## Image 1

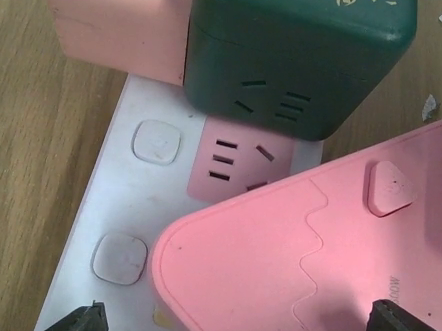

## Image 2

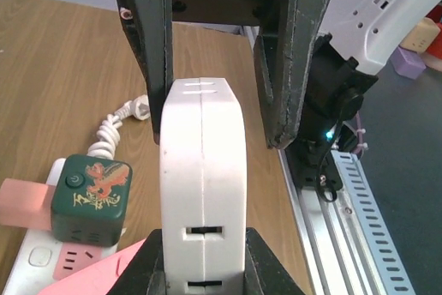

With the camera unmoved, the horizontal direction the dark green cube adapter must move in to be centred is right.
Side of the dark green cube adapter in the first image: right.
